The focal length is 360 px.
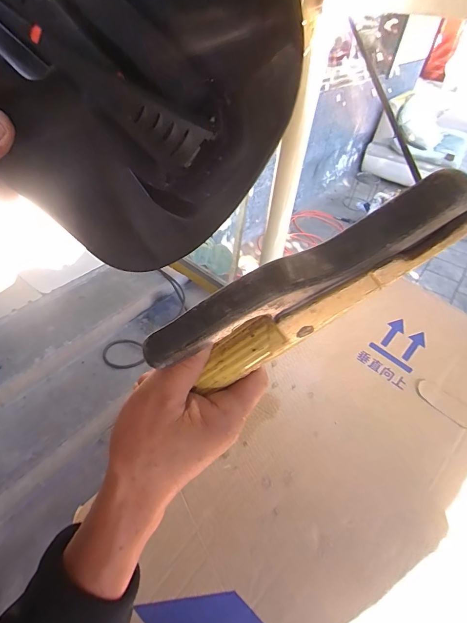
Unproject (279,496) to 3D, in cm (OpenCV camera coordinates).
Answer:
(6.5, 26.5, 52.7)

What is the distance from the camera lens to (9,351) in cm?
124.8

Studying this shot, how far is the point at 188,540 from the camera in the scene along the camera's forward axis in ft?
1.733

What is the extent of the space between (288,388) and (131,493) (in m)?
0.388

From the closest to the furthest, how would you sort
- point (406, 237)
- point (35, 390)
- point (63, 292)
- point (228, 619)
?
point (406, 237) < point (228, 619) < point (35, 390) < point (63, 292)

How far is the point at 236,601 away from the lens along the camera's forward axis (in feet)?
1.622

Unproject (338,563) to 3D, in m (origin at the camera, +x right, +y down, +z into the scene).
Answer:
(0.134, 0.323, 0.480)

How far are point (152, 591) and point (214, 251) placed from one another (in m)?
1.175

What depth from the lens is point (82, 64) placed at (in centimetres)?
16.7

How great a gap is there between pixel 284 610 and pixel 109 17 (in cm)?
61.9

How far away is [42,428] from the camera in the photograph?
3.825 ft

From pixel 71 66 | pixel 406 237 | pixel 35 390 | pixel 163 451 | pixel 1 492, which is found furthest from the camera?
pixel 35 390

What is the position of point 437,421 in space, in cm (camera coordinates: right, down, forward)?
(29.3, 15.9, 54.6)

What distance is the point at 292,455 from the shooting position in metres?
0.547

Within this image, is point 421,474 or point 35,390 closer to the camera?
point 421,474

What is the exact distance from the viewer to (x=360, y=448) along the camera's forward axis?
536 millimetres

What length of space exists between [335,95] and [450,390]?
44.7 centimetres

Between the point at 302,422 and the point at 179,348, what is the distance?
39.8 centimetres

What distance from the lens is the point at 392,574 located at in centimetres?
46.5

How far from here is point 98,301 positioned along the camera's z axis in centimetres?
151.8

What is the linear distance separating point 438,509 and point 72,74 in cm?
58.3

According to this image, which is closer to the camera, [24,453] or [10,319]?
[24,453]

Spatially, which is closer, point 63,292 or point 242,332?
point 242,332
